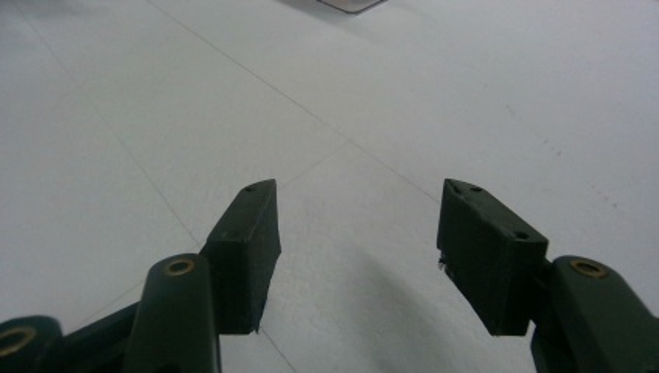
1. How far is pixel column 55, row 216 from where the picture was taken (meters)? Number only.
0.158
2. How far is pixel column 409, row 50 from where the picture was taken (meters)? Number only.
0.241
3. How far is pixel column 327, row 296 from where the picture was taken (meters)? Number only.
0.131
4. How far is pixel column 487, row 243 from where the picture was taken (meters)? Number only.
0.075
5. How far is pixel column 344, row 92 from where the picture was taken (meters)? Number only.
0.213
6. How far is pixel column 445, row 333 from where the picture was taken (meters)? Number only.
0.121
